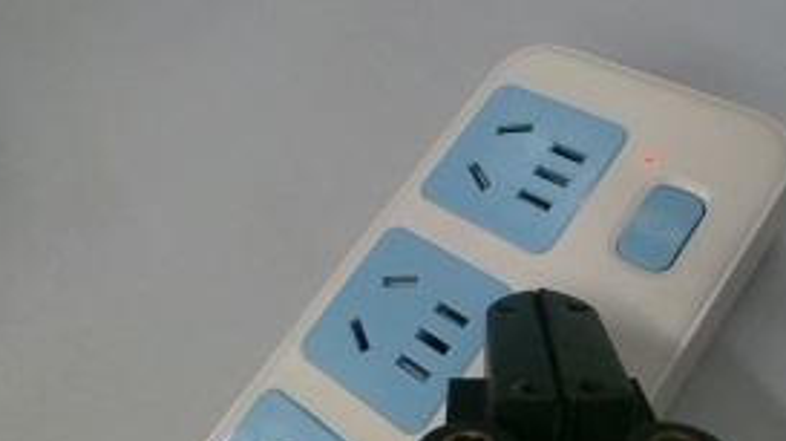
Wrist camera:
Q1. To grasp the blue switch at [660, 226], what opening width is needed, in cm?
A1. 1.1

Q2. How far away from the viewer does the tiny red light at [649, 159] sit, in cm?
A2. 12.5

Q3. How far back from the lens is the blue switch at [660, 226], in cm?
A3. 11.9

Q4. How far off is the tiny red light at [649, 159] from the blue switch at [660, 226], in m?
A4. 0.015

